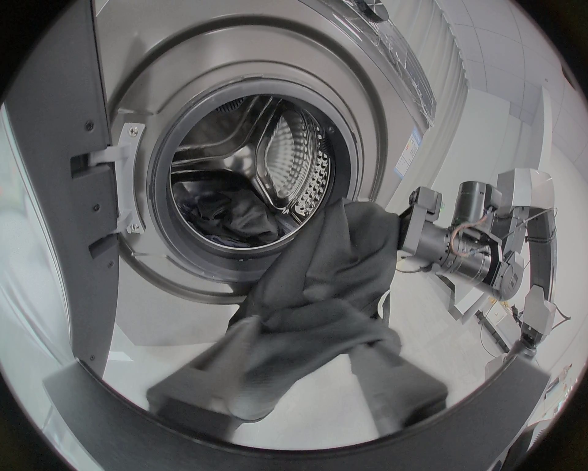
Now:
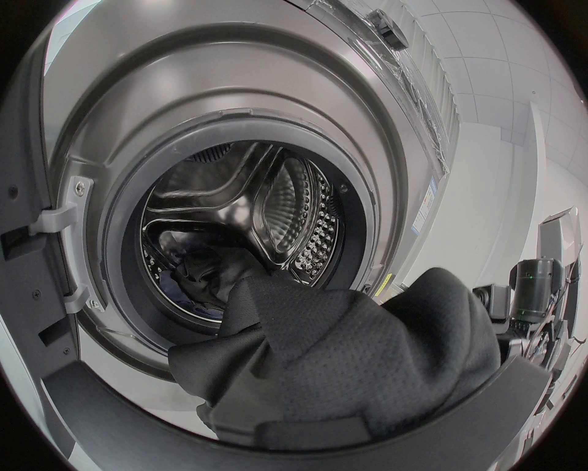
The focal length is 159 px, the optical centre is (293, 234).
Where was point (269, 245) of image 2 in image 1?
[271, 191]
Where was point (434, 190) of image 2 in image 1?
[417, 140]
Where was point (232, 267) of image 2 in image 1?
[241, 203]
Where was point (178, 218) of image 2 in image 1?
[186, 169]
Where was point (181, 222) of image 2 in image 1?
[189, 173]
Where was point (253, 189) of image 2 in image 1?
[255, 140]
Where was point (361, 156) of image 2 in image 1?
[344, 105]
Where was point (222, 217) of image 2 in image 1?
[227, 165]
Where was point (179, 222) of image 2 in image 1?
[187, 173]
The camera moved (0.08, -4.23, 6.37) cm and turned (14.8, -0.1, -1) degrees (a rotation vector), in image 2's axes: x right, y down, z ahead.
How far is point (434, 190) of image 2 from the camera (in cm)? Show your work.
Match in image 1: (417, 140)
Lens distortion: too large to triangulate
Estimated depth ≈ 25.2 cm
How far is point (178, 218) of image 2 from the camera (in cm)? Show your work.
Match in image 1: (186, 169)
Lens distortion: too large to triangulate
Estimated depth ≈ 33.8 cm
